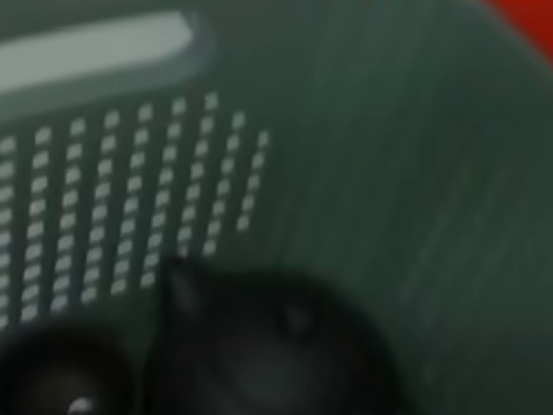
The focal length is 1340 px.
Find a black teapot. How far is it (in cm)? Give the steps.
Location: (274, 402)
Opposite edges: (144, 372), (402, 408)
Size in the image = sqrt((402 - 144)**2 + (408 - 372)**2) = 260 px
Physical size ~ 8.2 cm
Distance from the camera = focal length * physical size / size in the image = 1340 * 8.2 / 260 = 42.3 cm
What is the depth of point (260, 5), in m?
0.366
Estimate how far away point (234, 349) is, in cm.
41.1
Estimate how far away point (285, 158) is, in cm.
42.1
